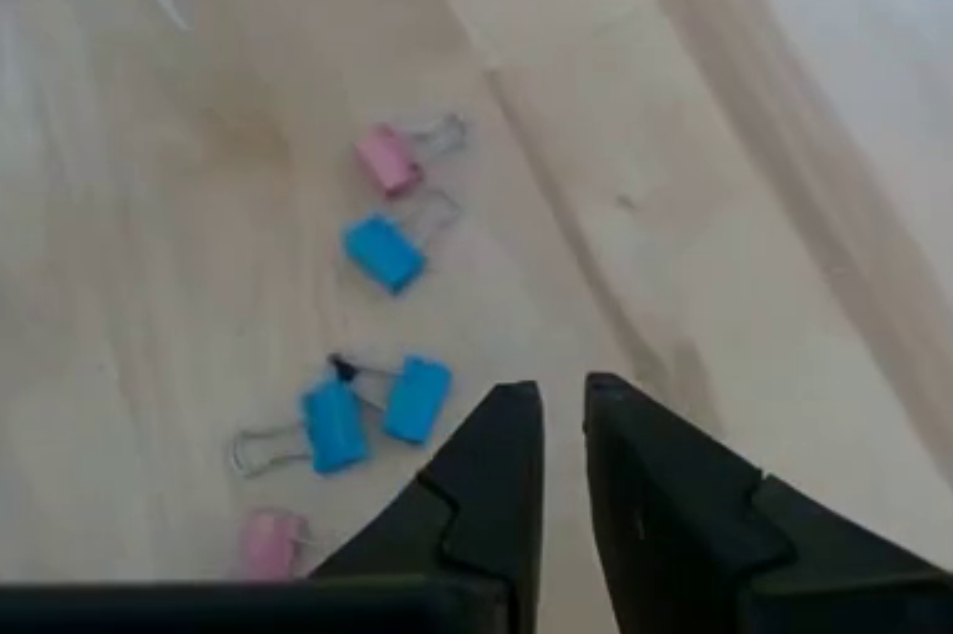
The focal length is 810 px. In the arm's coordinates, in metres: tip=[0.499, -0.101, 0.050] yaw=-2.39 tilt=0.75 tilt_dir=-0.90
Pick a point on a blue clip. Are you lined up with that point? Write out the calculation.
Blue clip: at (419, 389)
Going straight down, the gripper lands at: (512, 460)
Gap right in the picture ~ -0.019 m
Gap up in the picture ~ 0.012 m
Picture right, in the arm's axes = (cos(yaw), sin(yaw)) = (cos(-2.39), sin(-2.39)) = (-0.731, -0.683)
Picture up, in the arm's axes = (-sin(yaw), cos(yaw)) = (0.683, -0.731)
Move = gap right * picture right + gap up * picture up = -0.019 * (-0.731, -0.683) + 0.012 * (0.683, -0.731) = (0.022, 0.004) m
Target = tip + move = (0.499, -0.101) + (0.022, 0.004) = (0.521, -0.097) m
Distance to move = sqrt(0.022**2 + 0.004**2) = 0.022 m
Lined up (within 0.02 m)? 0.022 >= 0.02, so no
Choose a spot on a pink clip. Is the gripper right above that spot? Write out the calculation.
Pink clip: at (386, 155)
Going straight down, the gripper lands at: (512, 460)
Gap right in the picture ~ -0.027 m
Gap up in the picture ~ 0.062 m
Picture right, in the arm's axes = (cos(yaw), sin(yaw)) = (cos(-2.39), sin(-2.39)) = (-0.731, -0.683)
Picture up, in the arm's axes = (-sin(yaw), cos(yaw)) = (0.683, -0.731)
Move = gap right * picture right + gap up * picture up = -0.027 * (-0.731, -0.683) + 0.062 * (0.683, -0.731) = (0.062, -0.027) m
Target = tip + move = (0.499, -0.101) + (0.062, -0.027) = (0.561, -0.128) m
Distance to move = sqrt(0.062**2 + (-0.027)**2) = 0.068 m
Lined up (within 0.02 m)? 0.068 >= 0.02, so no
